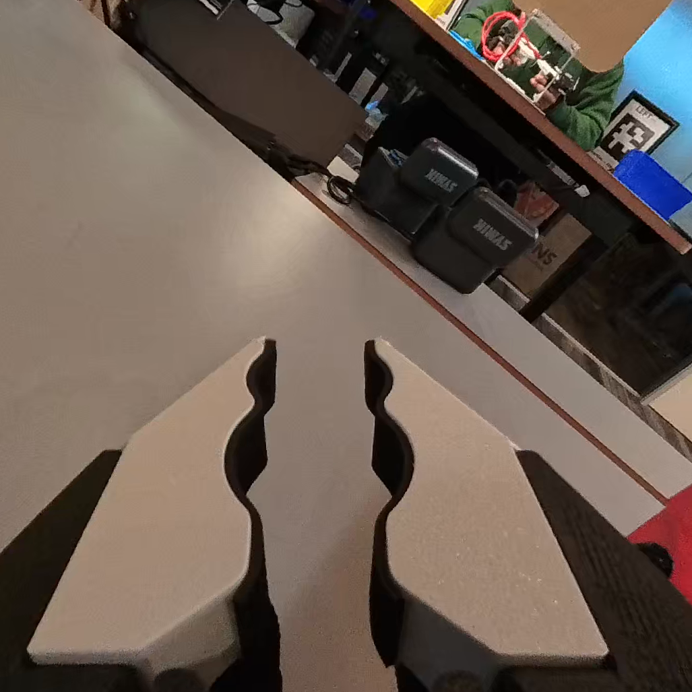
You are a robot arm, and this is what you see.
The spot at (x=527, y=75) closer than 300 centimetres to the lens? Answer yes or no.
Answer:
Yes.
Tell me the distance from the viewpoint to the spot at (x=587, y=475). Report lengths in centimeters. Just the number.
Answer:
41.7
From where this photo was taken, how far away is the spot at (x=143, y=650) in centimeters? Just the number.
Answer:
6.0
